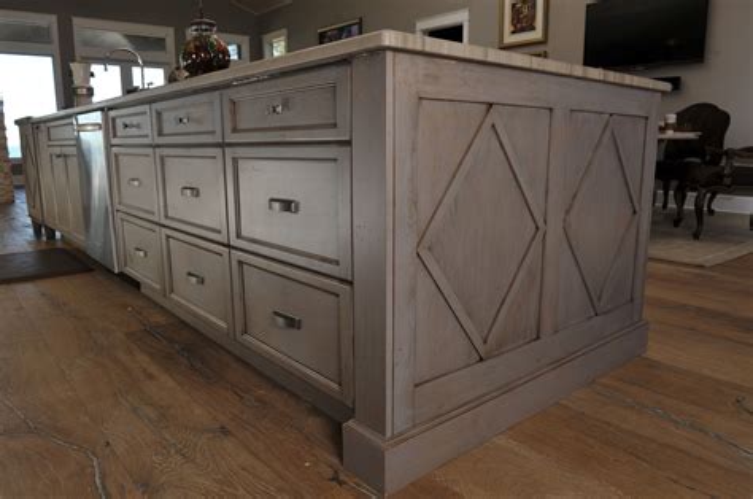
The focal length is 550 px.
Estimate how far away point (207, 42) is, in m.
1.96
